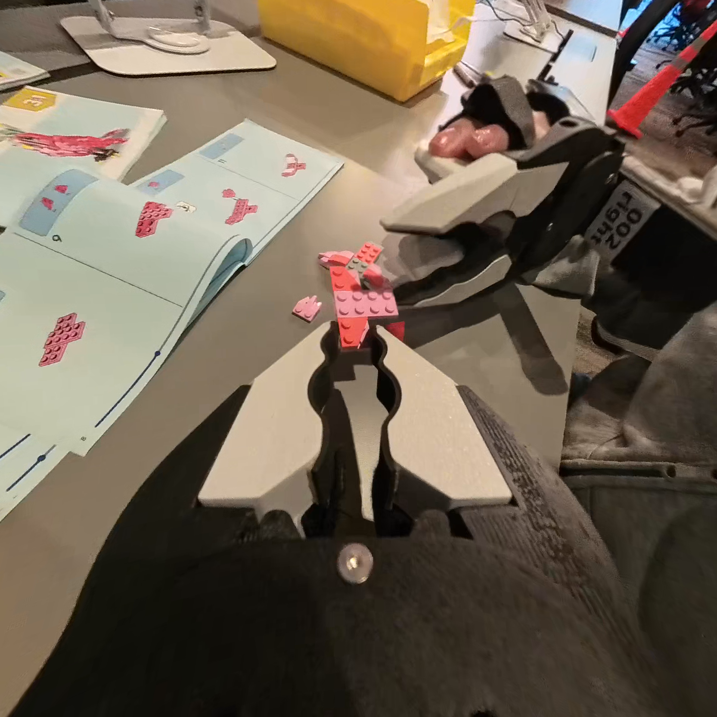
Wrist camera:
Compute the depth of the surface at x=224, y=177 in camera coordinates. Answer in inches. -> It's about 11.2 inches away.
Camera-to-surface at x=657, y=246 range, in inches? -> Estimated at 6.5 inches.
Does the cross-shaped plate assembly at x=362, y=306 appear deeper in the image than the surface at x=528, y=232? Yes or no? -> No.
